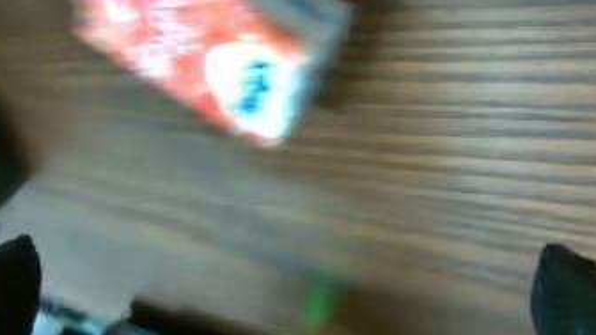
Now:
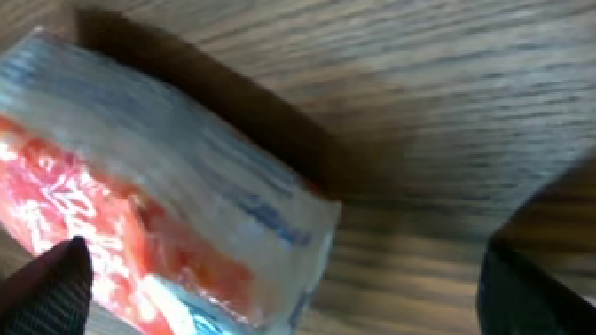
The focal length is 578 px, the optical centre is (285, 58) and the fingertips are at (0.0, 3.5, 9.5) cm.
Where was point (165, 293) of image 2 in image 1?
[227, 59]
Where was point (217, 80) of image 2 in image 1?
out of view
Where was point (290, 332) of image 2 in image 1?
[314, 84]
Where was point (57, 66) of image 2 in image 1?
out of view
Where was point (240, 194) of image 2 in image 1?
out of view
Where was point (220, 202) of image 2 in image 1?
out of view
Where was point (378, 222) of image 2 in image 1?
[371, 23]
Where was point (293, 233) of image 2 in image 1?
[322, 16]
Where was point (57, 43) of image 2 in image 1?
out of view
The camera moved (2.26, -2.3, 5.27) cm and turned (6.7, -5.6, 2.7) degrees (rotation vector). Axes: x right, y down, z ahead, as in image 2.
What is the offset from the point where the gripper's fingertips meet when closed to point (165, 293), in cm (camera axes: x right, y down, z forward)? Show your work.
Same point in image 1: (227, 59)
Lens distortion: small
With the camera's turn undone = (227, 59) rotated by (-6.7, 5.6, -2.7) degrees = (285, 128)
Shift in y = 128 - 293 = -165 px
Pixels from centre = 128 - 58 = 70 px
Depth = (focal length * move down - pixels from centre * move ahead) / shift = (578 * (-2.3) - 70 * 5.27) / (-165) = (-1329.4 - 368.9) / (-165) = -1698.3 / (-165) = 10.3 cm
Right of the camera = (x - centre x) * depth / focal length = (165 - 285) * 10.3 / 578 = -2.1 cm
Down from the camera = (y - centre y) * depth / focal length = (293 - 58) * 10.3 / 578 = 4.2 cm
From the fingertips = (right, down, depth) - fingertips = (-2.1, 4.2, 10.3) - (0.0, 3.5, 9.5) = (-2.1, 0.7, 0.8) cm
Is that point where the fingertips would close? maybe
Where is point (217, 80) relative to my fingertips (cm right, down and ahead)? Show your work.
Same point in image 1: out of view, so can't triangulate
Depth ≈ 11.0 cm
Right of the camera = (x - centre x) * depth / focal length = (217 - 285) * 11.0 / 578 = -1.3 cm
Down from the camera = (y - centre y) * depth / focal length = (80 - 58) * 11.0 / 578 = 0.4 cm
From the fingertips = (right, down, depth) - fingertips = (-1.3, 0.4, 11.0) - (0.0, 3.5, 9.5) = (-1.3, -3.1, 1.5) cm
Is that point where the fingertips would close? no
